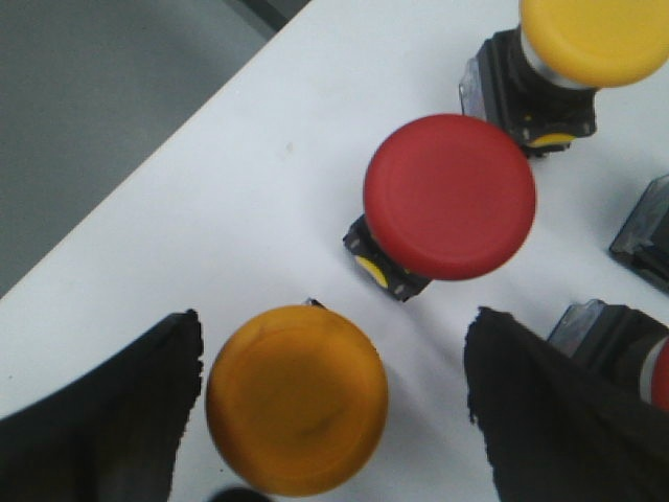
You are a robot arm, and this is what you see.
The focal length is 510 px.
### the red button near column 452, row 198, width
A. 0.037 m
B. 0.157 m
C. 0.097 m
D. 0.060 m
A. 0.037 m

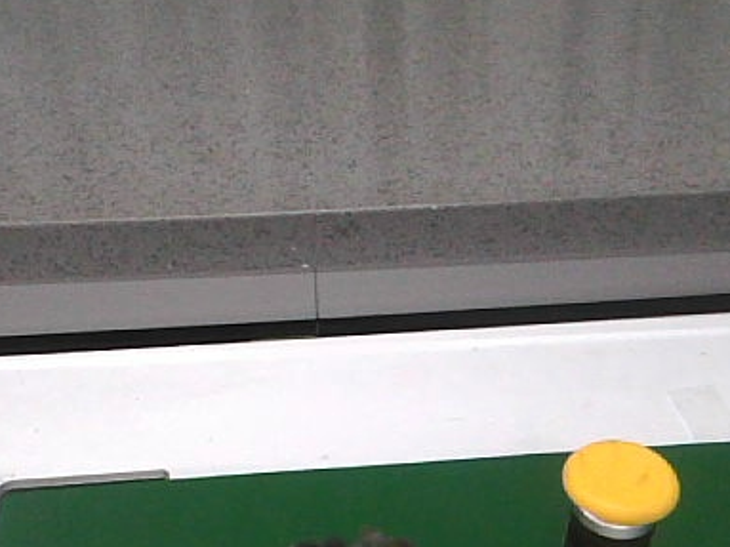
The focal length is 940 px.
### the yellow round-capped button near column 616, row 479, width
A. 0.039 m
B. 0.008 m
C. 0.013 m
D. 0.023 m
A. 0.039 m

